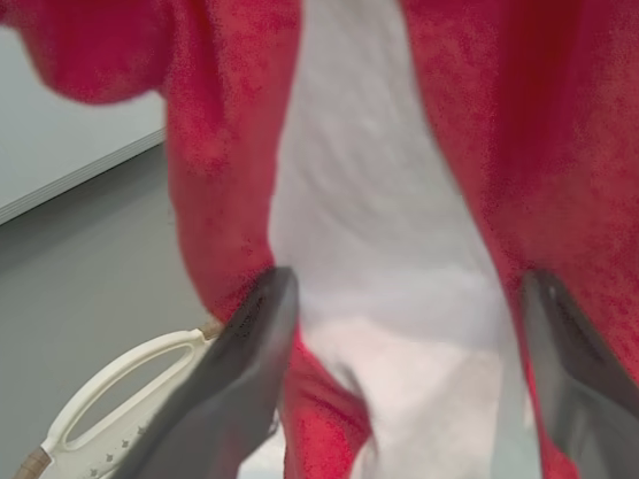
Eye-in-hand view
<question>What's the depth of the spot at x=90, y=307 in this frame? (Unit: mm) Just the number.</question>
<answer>617</answer>
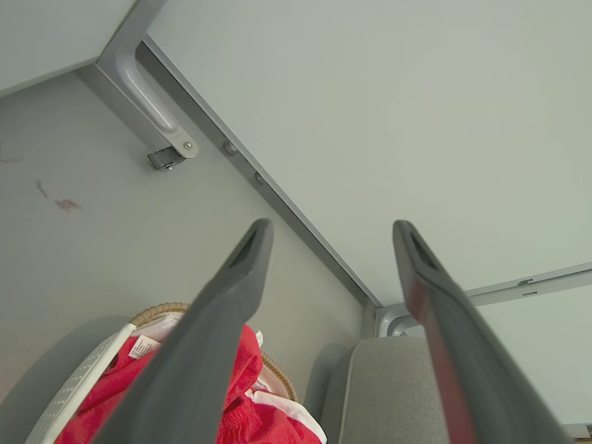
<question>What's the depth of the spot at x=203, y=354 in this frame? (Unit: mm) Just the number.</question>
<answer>66</answer>
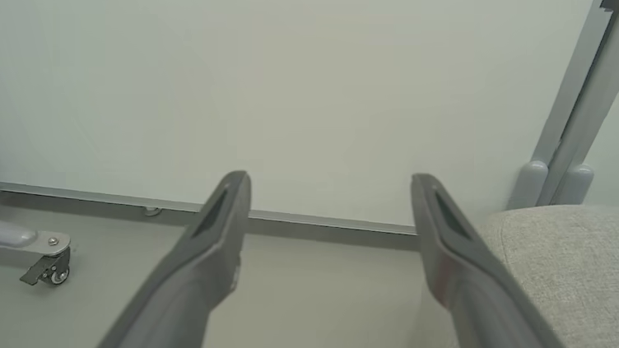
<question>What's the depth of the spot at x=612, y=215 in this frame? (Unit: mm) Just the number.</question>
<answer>341</answer>
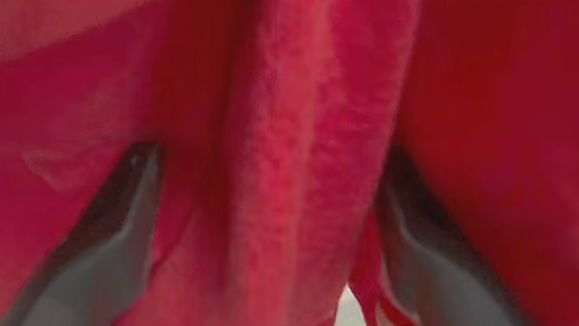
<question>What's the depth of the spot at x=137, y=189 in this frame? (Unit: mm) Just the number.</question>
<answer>88</answer>
